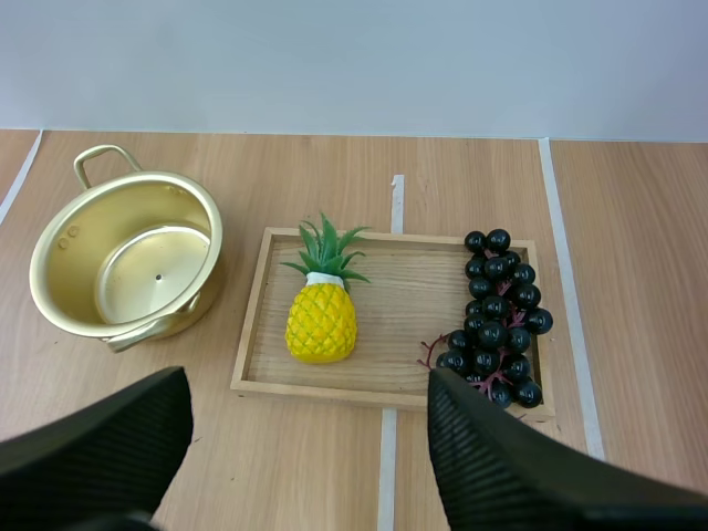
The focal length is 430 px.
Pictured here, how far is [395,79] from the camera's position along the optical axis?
1.422ft

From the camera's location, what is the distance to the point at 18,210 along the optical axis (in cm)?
48.2

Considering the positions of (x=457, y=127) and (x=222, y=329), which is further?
(x=457, y=127)

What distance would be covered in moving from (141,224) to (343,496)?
32.5 cm

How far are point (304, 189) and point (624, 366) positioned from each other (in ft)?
1.163

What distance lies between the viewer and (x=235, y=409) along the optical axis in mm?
370

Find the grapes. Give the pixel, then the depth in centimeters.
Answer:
(497, 315), 34.1 centimeters

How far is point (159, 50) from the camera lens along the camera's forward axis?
0.423 metres

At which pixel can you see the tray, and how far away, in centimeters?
(251, 328), 37.9 centimeters

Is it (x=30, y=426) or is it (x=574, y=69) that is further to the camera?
(x=574, y=69)

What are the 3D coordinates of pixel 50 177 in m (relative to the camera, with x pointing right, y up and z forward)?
(-0.363, 0.109, 0.503)

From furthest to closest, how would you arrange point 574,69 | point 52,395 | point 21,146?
point 21,146, point 574,69, point 52,395

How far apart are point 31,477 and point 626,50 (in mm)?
495

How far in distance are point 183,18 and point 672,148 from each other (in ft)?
1.732

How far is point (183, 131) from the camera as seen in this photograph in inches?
20.64

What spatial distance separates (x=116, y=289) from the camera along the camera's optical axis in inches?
16.73

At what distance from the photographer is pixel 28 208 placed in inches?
19.04

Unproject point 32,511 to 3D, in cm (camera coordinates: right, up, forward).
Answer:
(-4.8, -3.6, 6.3)

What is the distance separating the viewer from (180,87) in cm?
46.5
